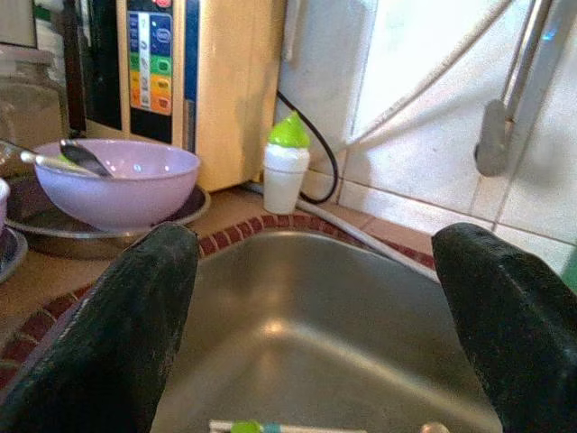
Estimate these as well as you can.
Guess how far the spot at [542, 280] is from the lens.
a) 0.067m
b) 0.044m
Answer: a
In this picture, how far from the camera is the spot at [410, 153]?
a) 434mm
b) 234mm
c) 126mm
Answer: a
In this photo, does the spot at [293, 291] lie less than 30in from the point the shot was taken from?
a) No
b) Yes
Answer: b
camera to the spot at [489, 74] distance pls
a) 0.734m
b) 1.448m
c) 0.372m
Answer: c
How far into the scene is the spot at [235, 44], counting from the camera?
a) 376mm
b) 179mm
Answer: a
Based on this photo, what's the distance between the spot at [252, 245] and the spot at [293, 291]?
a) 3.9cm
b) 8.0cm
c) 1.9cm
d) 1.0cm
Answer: b
